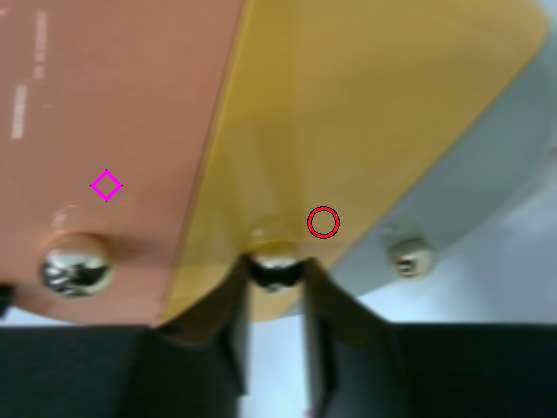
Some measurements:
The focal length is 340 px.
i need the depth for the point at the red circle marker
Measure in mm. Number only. 136
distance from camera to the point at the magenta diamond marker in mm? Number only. 99
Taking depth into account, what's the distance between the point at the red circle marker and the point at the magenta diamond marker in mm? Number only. 78
